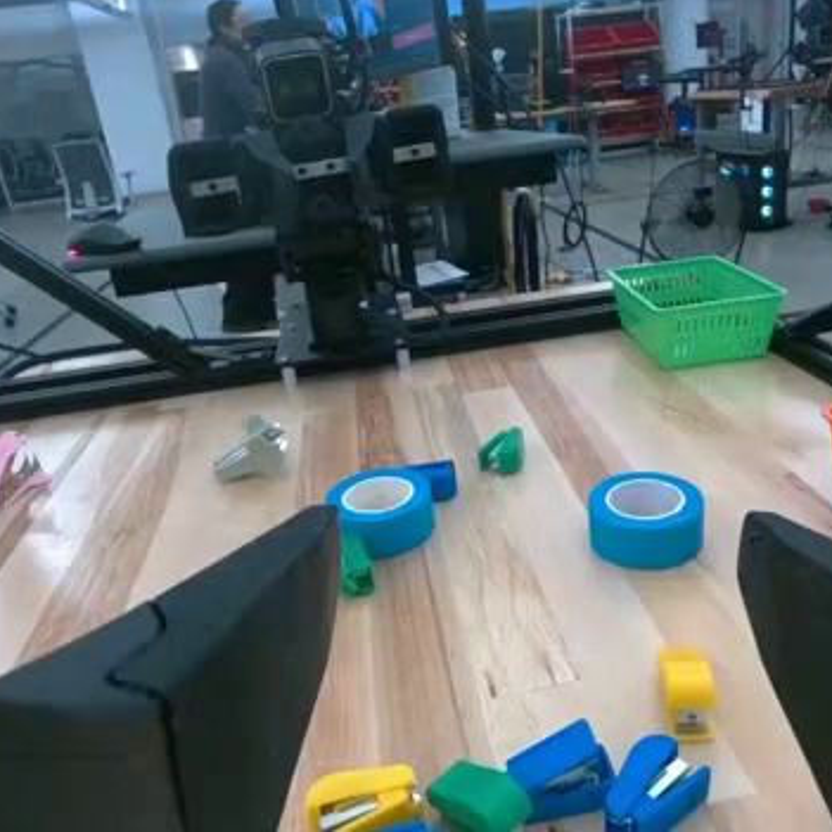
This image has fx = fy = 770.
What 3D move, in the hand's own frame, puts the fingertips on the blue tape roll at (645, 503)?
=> Move the gripper 8.7cm to the right, 14.5cm down and 28.9cm forward.
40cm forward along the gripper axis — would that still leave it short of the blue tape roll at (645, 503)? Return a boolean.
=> False
